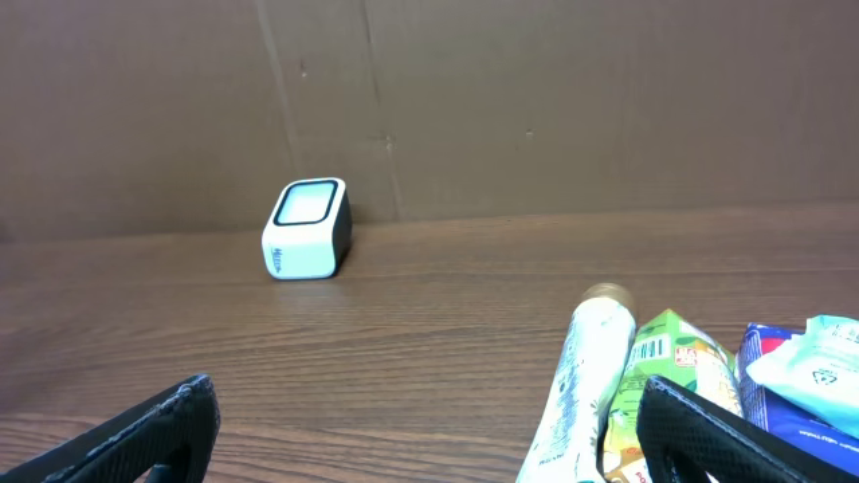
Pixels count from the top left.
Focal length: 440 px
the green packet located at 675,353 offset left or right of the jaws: Right 15.8 cm
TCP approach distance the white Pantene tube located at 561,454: 9.2 cm
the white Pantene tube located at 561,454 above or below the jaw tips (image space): Below
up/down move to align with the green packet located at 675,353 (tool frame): Down 10.9 cm
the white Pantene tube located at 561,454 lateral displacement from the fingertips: Right 7.2 cm
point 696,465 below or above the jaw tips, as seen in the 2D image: Below
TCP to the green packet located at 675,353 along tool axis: 14.9 cm
